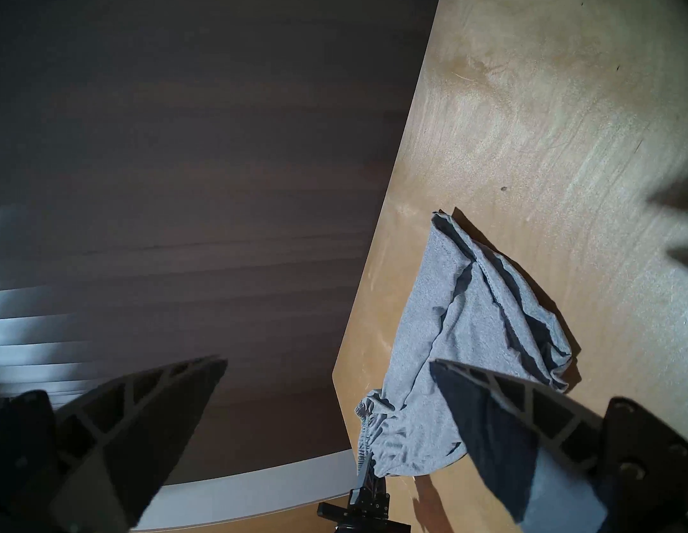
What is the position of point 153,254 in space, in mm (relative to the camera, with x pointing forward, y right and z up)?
(1063, -695, 47)

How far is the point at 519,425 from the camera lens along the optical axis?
2.59 inches

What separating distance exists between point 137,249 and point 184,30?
29.02 inches

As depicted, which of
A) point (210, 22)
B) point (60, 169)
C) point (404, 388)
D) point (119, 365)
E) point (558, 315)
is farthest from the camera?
point (119, 365)

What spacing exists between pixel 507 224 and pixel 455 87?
0.504ft

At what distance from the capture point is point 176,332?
142.1cm

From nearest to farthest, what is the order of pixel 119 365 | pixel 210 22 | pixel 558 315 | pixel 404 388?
pixel 558 315 → pixel 404 388 → pixel 210 22 → pixel 119 365

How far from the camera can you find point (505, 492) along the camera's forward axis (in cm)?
6.9

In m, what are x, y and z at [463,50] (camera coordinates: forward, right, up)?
(0.284, 0.120, 0.213)

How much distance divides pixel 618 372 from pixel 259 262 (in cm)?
117.8

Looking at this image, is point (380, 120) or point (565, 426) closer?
point (565, 426)

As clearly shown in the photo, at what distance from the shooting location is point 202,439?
5.945ft

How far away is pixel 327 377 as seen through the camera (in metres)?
2.190

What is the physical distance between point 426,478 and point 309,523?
1.769 metres

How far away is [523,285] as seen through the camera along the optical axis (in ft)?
0.819

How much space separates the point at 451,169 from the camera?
1.084ft

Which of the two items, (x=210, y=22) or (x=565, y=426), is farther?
(x=210, y=22)

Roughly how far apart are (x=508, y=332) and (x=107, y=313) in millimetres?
1506

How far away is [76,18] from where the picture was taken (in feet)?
1.659

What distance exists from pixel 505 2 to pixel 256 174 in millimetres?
848

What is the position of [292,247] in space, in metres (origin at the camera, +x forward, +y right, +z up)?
(1.223, -0.202, 0.078)

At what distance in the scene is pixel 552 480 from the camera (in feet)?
0.178

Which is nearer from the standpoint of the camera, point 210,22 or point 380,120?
point 210,22
